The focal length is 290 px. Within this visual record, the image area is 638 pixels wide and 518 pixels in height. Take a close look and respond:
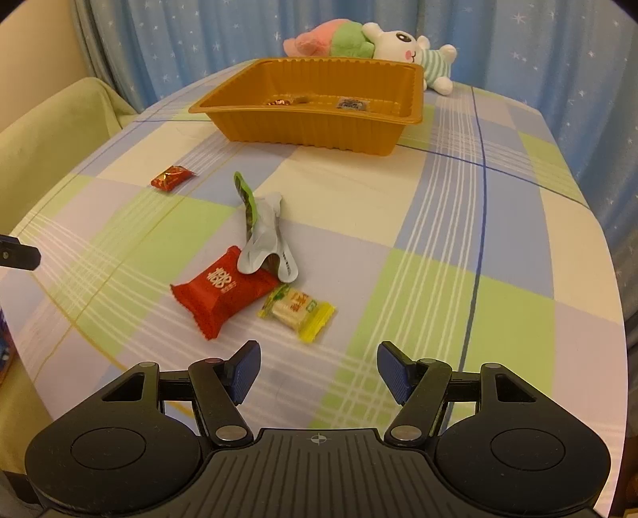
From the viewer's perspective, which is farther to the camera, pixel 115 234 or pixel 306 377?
pixel 115 234

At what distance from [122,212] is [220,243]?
15.7 centimetres

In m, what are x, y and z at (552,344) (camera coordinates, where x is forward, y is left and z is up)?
(0.169, -0.176, -0.052)

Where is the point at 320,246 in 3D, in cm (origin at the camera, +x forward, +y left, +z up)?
(23.8, -0.1, 2.3)

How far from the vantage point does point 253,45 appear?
28.28 inches

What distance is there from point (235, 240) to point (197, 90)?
52.6 centimetres

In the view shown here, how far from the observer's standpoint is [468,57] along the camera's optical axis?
54.3 cm

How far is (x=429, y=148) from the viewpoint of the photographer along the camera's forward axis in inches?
12.90

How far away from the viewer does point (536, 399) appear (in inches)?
2.37

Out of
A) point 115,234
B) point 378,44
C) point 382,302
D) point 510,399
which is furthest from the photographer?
point 378,44

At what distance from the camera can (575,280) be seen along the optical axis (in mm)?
201

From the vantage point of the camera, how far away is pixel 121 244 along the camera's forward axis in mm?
255

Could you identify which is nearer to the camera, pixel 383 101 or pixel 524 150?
pixel 524 150

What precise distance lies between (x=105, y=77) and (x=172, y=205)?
4.521 feet

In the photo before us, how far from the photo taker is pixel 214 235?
0.25 meters

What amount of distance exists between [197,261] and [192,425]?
0.14m

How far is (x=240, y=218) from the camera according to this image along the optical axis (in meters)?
0.26

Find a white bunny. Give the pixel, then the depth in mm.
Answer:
(403,41), 407 mm
